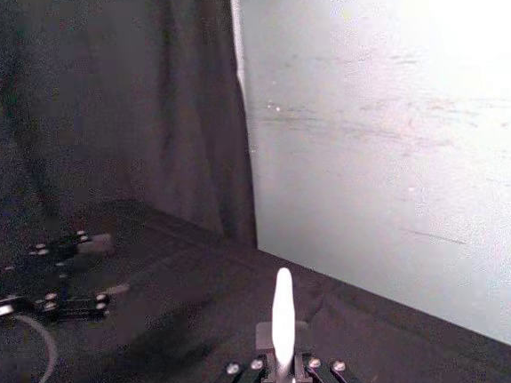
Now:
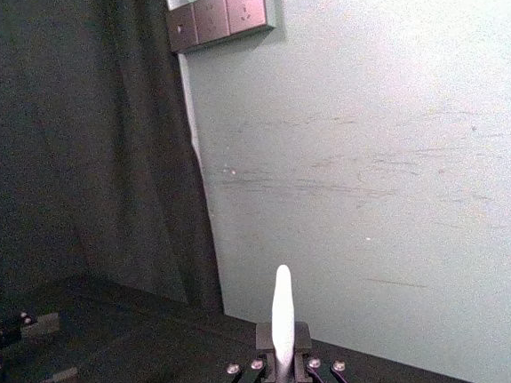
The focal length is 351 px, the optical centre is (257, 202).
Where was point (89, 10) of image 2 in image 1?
out of view
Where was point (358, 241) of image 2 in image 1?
[400, 190]
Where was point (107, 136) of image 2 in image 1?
[153, 64]
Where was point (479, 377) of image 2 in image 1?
[504, 334]
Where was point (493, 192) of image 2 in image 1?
out of view
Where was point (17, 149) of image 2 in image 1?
[68, 74]
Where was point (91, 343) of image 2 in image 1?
[136, 263]
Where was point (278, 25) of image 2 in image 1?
out of view
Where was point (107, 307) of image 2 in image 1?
[150, 231]
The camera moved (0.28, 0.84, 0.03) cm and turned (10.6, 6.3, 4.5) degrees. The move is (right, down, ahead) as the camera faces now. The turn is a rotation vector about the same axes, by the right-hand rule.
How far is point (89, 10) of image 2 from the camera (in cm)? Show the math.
In image 1: out of view, so can't triangulate
Depth by eye ≈ 71.4 cm
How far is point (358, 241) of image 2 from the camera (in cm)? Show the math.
In image 1: (400, 190)
Lens distortion: small
Without the rotation = (400, 190) rotated by (-10.6, -6.3, -4.5) degrees = (359, 245)
Disparity in y = 245 - 241 = 4 px, too small to triangulate
Depth by eye ≈ 71.6 cm
